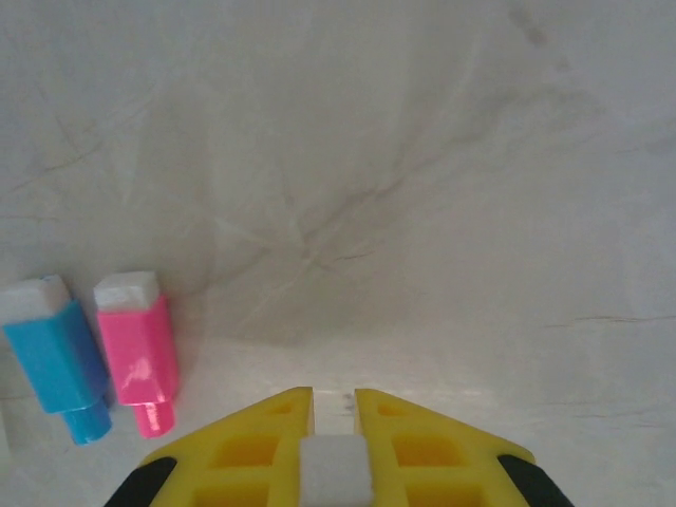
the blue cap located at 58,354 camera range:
3.6 inches.
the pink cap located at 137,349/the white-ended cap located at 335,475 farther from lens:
The pink cap.
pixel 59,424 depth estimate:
4.3 inches.
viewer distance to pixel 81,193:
3.6 inches.
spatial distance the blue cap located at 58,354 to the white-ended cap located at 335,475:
2.8 inches.
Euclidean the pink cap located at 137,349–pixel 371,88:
3.0 inches.
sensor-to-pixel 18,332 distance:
3.5 inches.
